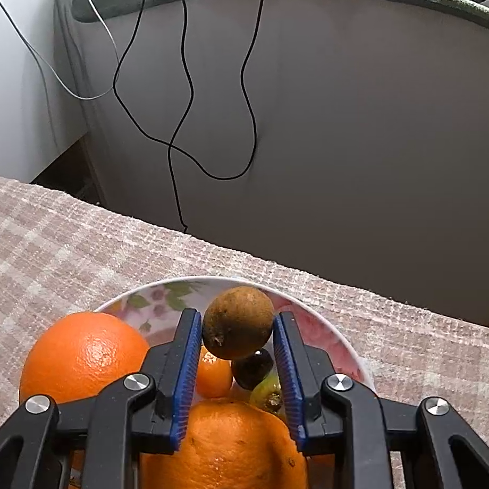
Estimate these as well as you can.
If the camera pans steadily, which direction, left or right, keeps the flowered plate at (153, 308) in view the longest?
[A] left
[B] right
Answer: A
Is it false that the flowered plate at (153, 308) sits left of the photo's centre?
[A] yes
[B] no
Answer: B
